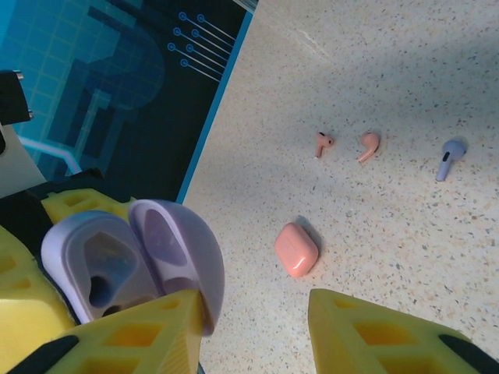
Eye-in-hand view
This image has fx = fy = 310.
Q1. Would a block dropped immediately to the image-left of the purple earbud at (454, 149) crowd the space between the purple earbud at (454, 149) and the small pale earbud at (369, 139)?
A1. yes

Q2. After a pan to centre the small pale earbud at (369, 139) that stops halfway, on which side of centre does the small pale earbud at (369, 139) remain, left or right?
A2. right

